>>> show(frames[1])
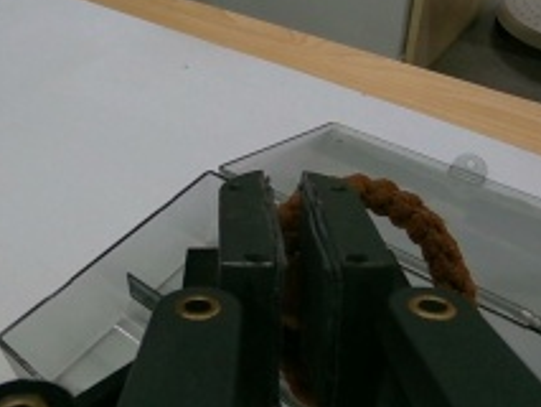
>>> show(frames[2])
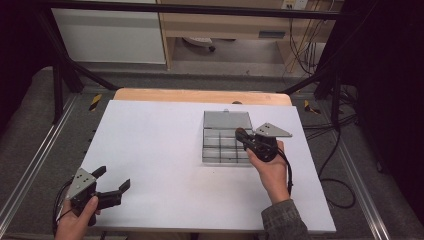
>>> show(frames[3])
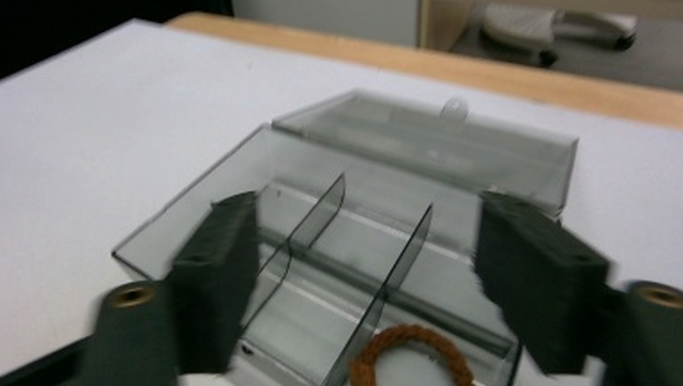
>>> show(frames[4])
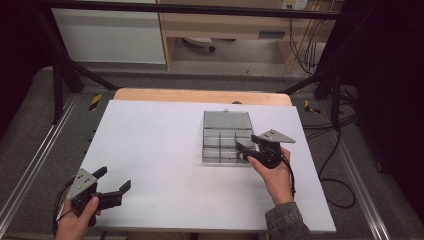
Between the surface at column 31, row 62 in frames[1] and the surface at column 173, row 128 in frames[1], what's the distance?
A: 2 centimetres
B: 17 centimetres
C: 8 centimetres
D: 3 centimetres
B: 17 centimetres
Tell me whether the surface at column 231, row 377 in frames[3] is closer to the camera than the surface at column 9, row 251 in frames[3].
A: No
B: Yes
B: Yes
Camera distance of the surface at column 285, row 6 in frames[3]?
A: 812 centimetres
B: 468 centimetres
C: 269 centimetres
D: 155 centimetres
D: 155 centimetres
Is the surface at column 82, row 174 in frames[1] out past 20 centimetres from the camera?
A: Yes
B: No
A: Yes
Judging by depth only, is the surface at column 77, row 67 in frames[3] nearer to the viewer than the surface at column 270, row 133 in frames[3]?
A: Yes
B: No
B: No
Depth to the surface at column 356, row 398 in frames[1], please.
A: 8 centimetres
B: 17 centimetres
A: 8 centimetres
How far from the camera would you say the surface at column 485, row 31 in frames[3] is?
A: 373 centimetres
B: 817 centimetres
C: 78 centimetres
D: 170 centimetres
D: 170 centimetres
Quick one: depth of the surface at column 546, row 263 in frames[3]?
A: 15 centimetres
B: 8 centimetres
B: 8 centimetres
